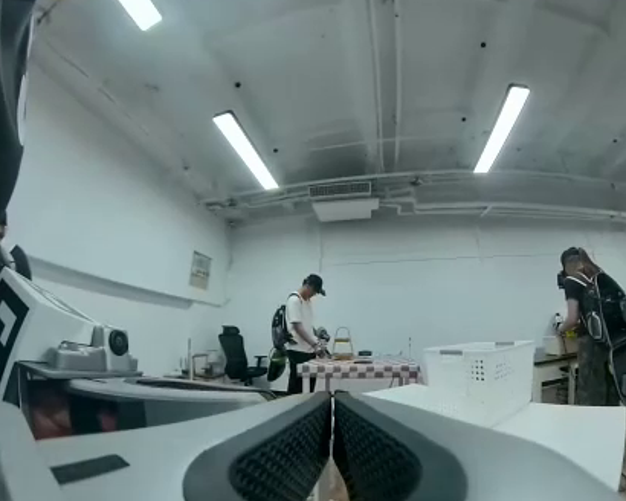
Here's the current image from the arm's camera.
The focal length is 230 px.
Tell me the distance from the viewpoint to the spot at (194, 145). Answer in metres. 2.81 metres.
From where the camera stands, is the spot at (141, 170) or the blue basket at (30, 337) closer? Not in the image.
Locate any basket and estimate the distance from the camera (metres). (478, 365), 0.42 metres
